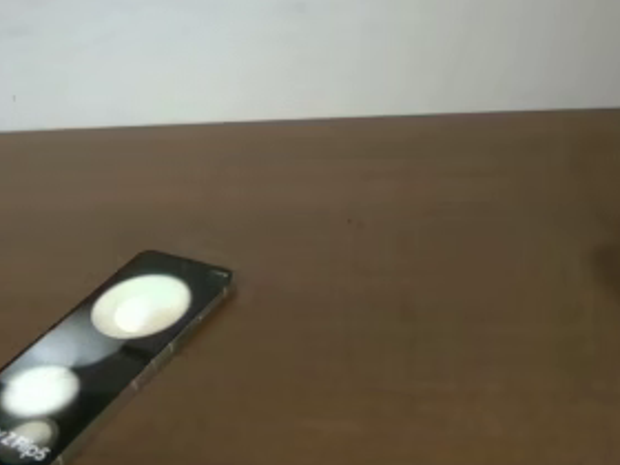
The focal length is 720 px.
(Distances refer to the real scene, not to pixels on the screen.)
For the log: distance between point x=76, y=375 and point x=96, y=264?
roughly 0.111 meters
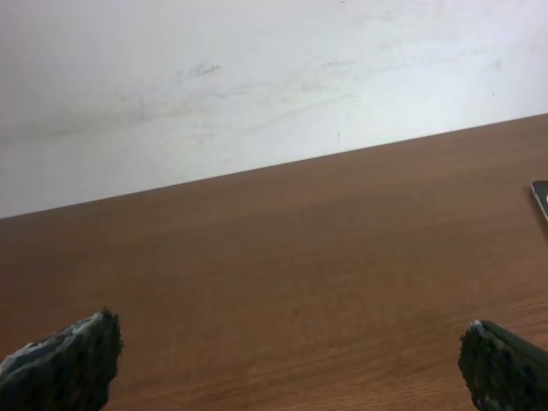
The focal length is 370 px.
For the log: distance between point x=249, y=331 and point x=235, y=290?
roughly 0.058 meters
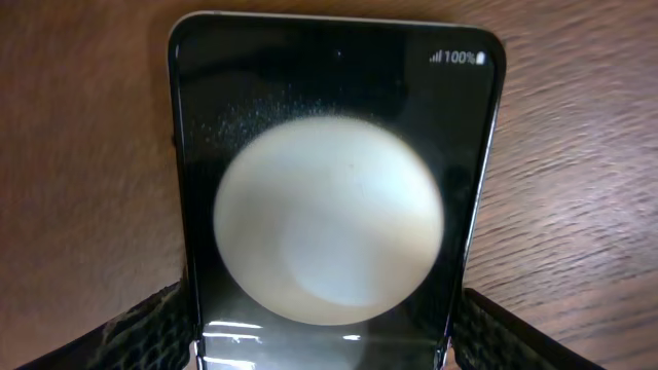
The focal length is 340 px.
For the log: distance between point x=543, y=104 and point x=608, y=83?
roughly 0.015 meters
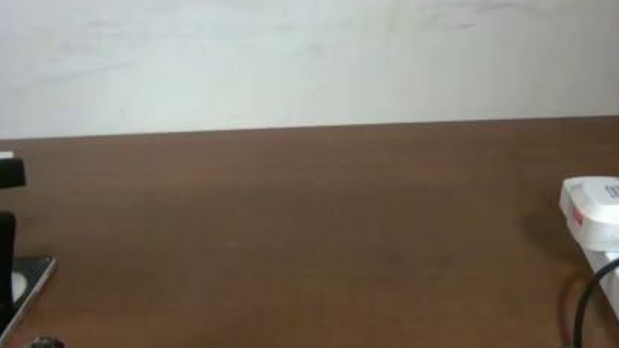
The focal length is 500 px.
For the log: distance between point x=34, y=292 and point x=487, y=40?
roughly 0.508 meters
